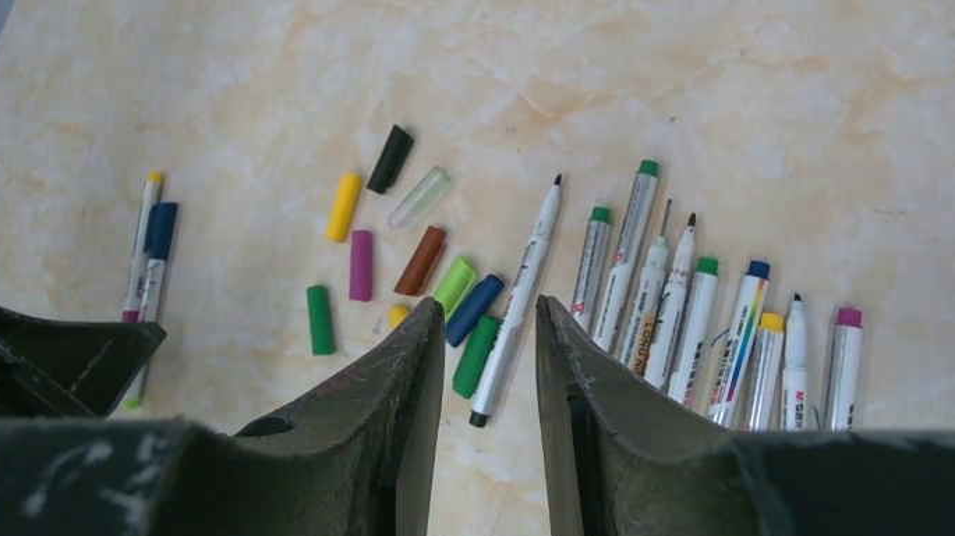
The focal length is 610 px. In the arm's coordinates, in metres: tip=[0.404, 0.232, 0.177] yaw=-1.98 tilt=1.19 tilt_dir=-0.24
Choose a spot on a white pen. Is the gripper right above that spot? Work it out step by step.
White pen: at (491, 382)
Going straight down, the gripper lands at: (619, 356)
Offset right in the picture ≈ -0.063 m
Offset up in the picture ≈ -0.012 m
Picture right, in the arm's axes = (cos(yaw), sin(yaw)) = (cos(-1.98), sin(-1.98)) = (-0.398, -0.917)
Picture up, in the arm's axes = (-sin(yaw), cos(yaw)) = (0.917, -0.398)
Move = offset right * picture right + offset up * picture up = -0.063 * (-0.398, -0.917) + (-0.012) * (0.917, -0.398) = (0.014, 0.063) m
Goal = tip + move = (0.404, 0.232) + (0.014, 0.063) = (0.418, 0.295) m
Distance to move = sqrt(0.014^2 + 0.063^2) = 0.065 m
Lined up (within 0.02 m)? 0.065 >= 0.02, so no
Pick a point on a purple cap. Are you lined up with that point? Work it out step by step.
Purple cap: at (848, 319)
Going straight down, the gripper lands at: (619, 356)
Offset right in the picture ≈ 0.100 m
Offset up in the picture ≈ 0.012 m
Picture right, in the arm's axes = (cos(yaw), sin(yaw)) = (cos(-1.98), sin(-1.98)) = (-0.398, -0.917)
Picture up, in the arm's axes = (-sin(yaw), cos(yaw)) = (0.917, -0.398)
Move = offset right * picture right + offset up * picture up = 0.100 * (-0.398, -0.917) + 0.012 * (0.917, -0.398) = (-0.029, -0.096) m
Goal = tip + move = (0.404, 0.232) + (-0.029, -0.096) = (0.375, 0.136) m
Distance to move = sqrt((-0.029)^2 + (-0.096)^2) = 0.100 m
Lined up (within 0.02 m)? 0.100 >= 0.02, so no
